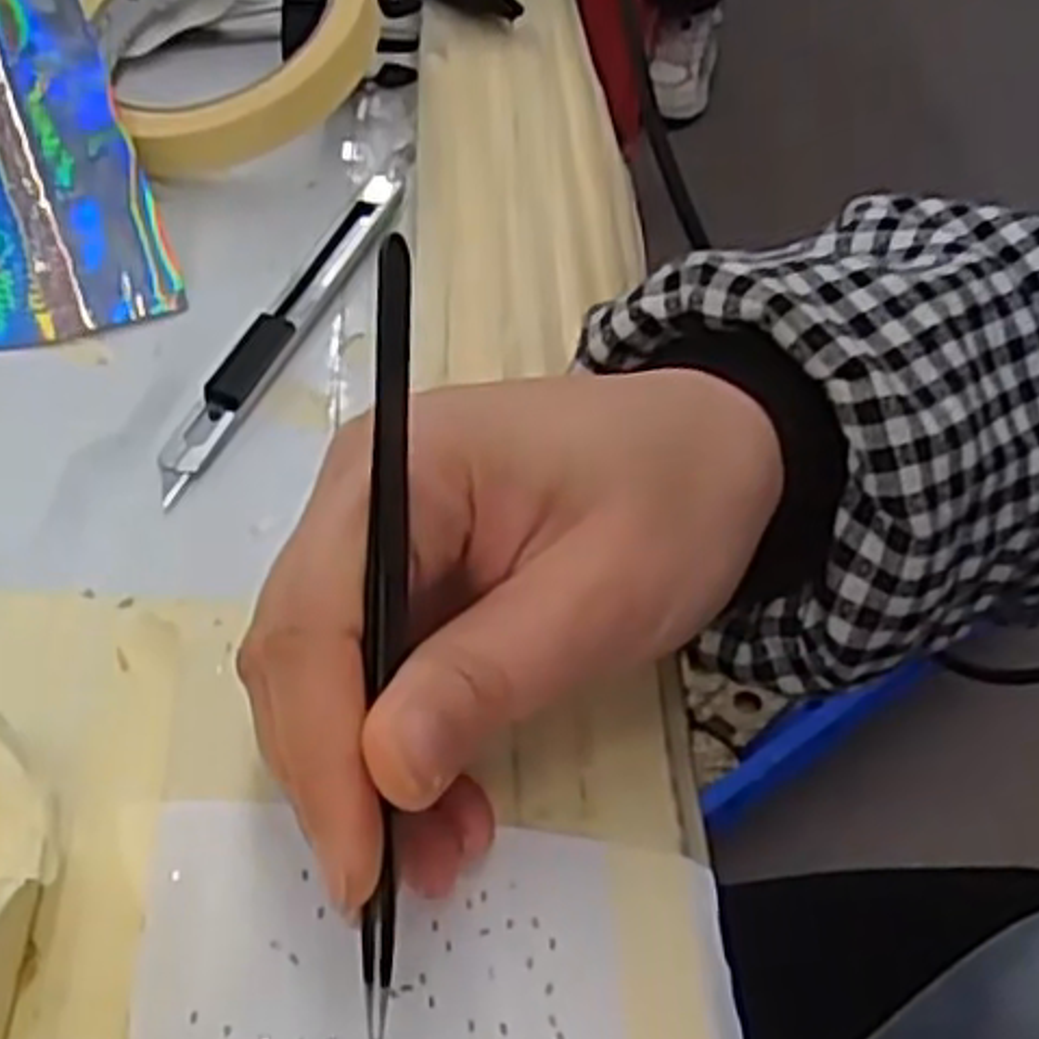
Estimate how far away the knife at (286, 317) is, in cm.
34.4
